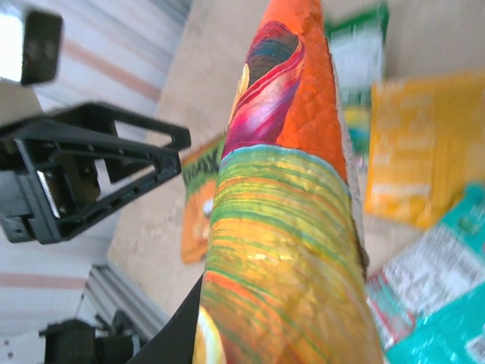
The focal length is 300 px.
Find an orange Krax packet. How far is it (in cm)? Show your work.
Pixel: (201, 164)
Endpoints: (184, 262), (204, 145)
Size in the image = √((204 - 184)² + (262 - 145)²) = 119 px
Real size ≈ 18.7 cm
Distance from the camera = focal length × real size / size in the image = 300 × 18.7 / 119 = 47.1 cm
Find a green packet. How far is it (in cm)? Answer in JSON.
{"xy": [356, 38], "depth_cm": 31.2}
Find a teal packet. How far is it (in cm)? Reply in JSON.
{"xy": [427, 299], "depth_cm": 21.6}
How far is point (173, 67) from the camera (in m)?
0.743
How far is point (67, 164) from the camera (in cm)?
16.7
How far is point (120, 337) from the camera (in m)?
0.491
